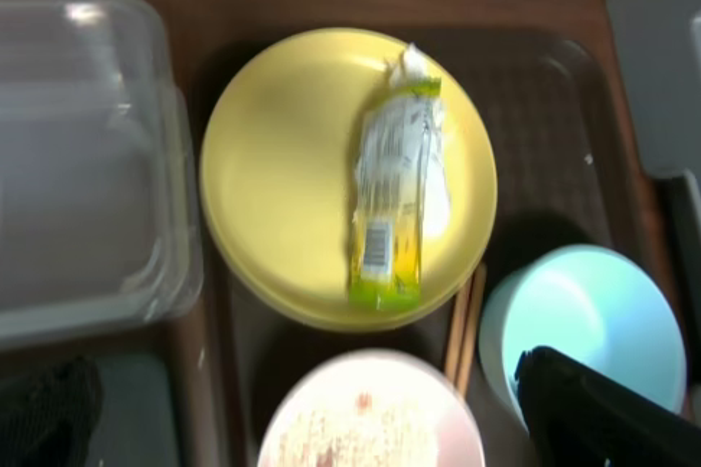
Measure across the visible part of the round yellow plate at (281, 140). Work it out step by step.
True size ≈ 18.8 cm
Opposite edges: (348, 29), (348, 330)
Apparent size = 330 − 29 = 301 px
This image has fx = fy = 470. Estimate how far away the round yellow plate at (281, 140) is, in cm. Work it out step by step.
Depth = focal length × true size / apparent size = 470 × 18.8 / 301 = 29.4 cm
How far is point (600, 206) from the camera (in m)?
0.336
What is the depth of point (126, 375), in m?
0.260
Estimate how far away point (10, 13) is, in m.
0.197
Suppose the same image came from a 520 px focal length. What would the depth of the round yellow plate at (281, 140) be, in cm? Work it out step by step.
Depth = focal length × true size / apparent size = 520 × 18.8 / 301 = 32.5 cm
